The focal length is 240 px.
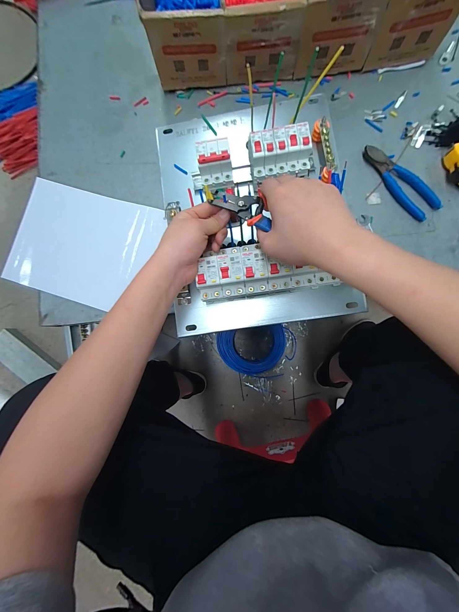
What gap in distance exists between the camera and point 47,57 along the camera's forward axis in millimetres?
516

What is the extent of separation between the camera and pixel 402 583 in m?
0.23

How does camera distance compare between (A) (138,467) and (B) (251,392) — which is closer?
(A) (138,467)

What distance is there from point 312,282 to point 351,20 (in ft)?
1.41

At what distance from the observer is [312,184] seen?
27.1 centimetres

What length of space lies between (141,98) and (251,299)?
0.48 m

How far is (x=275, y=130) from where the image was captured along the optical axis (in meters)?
0.36

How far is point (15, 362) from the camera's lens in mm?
842

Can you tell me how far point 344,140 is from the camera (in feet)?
1.43

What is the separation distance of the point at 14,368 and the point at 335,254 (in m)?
1.10

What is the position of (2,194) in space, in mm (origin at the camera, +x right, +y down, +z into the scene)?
(-931, -455, 968)

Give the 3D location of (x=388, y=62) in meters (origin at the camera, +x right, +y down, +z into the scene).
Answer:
(0.300, -0.459, 0.445)

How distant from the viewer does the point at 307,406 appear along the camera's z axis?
81.5 centimetres

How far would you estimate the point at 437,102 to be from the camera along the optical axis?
0.44 meters

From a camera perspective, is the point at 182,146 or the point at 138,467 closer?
the point at 138,467

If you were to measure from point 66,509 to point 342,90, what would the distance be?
0.75 m

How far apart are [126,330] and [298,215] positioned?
0.23m

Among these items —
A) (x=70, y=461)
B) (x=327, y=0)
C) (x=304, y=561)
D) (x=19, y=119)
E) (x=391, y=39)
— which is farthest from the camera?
(x=19, y=119)

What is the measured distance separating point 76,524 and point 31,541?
43 millimetres

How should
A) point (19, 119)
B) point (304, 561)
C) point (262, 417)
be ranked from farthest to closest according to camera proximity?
point (19, 119)
point (262, 417)
point (304, 561)

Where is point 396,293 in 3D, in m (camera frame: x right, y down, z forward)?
(0.168, -0.012, 0.238)

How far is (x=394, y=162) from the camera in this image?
425 mm

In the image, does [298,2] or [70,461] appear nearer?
[70,461]
